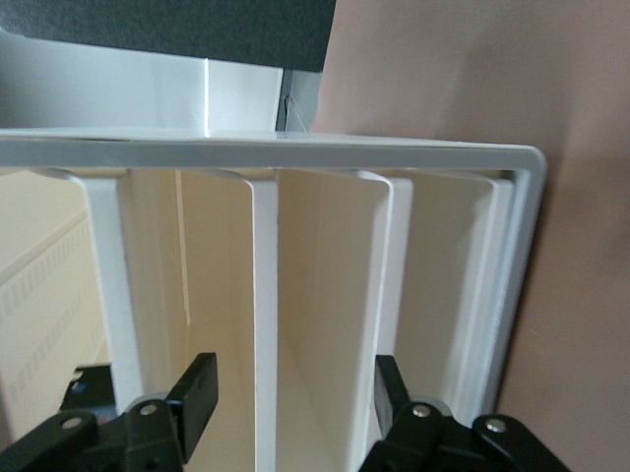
Guess how far the surface at column 215, row 294 is from the lens. Answer in centimeters.
=> 53.3 centimeters
Guess how far the surface at column 465, row 165 is from the lens. Answer in centimeters.
=> 19.3 centimeters
Guess how far the surface at column 82, row 451 is from the lens. Answer in centimeters.
=> 10.1 centimeters
Guess how far the surface at column 392, row 271 is from the lens. Answer in centimeters.
=> 19.9 centimeters
Guess how far the surface at column 409, row 134 is from the lens. Answer in centimeters.
=> 35.7 centimeters
Guess how far the surface at column 525, row 380 is from the lens. Answer in centimeters.
=> 23.1 centimeters
For this image, determine the depth of the surface at column 511, row 29. Answer in centimeters.
=> 23.9 centimeters
How far is the surface at column 465, row 165 located from the surface at column 409, row 134 in centimeters?
=> 17.5 centimeters
